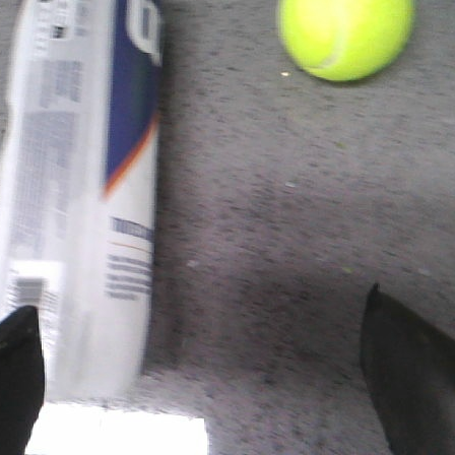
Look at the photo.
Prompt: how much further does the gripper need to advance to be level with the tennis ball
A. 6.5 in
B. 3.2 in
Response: A. 6.5 in

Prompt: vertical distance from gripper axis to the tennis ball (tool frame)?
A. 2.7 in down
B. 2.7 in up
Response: B. 2.7 in up

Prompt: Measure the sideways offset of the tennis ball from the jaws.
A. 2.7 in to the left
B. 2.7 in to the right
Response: B. 2.7 in to the right

